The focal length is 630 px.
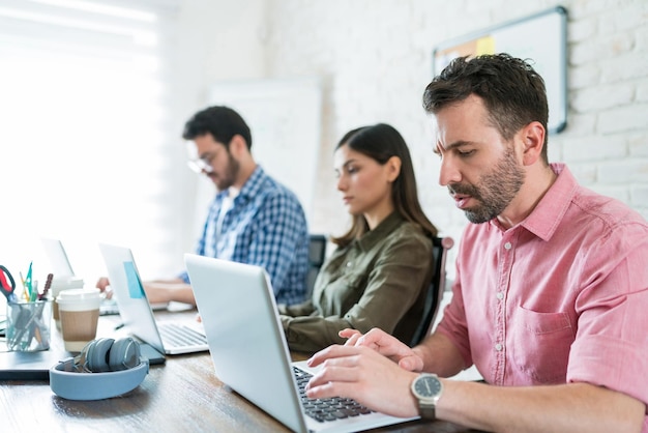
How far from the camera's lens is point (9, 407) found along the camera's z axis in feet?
3.37

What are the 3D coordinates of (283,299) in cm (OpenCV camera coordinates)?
(-15, 31, 237)

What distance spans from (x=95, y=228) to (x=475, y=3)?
88.2 inches

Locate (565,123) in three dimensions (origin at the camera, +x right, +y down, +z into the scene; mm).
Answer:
(790, -303, 2047)

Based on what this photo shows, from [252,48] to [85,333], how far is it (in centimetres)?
281

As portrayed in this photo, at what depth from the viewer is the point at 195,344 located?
4.74 feet

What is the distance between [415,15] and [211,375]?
6.67 ft

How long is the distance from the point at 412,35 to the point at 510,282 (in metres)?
1.76

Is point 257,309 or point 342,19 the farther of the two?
point 342,19

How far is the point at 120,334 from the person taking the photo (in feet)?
5.28

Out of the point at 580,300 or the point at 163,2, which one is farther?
the point at 163,2

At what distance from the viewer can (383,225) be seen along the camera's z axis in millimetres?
1846

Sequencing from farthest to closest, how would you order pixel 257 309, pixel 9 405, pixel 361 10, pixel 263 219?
pixel 361 10 > pixel 263 219 > pixel 9 405 > pixel 257 309

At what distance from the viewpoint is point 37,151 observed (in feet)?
10.5

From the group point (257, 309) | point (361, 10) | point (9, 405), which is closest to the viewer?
point (257, 309)

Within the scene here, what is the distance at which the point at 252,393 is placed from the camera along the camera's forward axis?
3.32 ft

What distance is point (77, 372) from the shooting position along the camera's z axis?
43.3 inches

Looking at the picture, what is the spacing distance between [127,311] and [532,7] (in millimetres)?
1663

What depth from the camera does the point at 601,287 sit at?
1.02m

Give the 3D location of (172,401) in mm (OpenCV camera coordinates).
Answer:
(-253, 309, 1046)

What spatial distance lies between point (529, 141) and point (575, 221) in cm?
18

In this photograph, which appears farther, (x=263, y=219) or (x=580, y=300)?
(x=263, y=219)

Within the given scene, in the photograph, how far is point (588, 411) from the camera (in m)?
0.91
